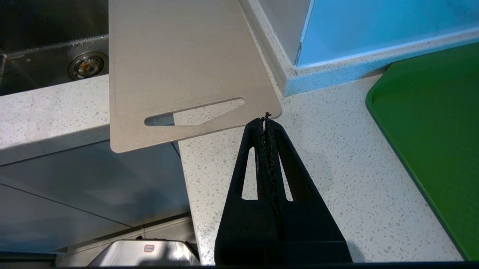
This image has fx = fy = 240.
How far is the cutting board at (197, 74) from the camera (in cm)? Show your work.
Physical span ≈ 25.3 cm
Opposite edges: (109, 76), (267, 74)
Apparent span = sqrt((267 - 109)^2 + (76 - 74)^2) = 158 px
Distance = focal length * physical span / apparent span = 240 * 25.3 / 158 = 38.4 cm
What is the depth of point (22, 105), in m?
0.36
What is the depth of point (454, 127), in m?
0.36
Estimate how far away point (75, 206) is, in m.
0.61
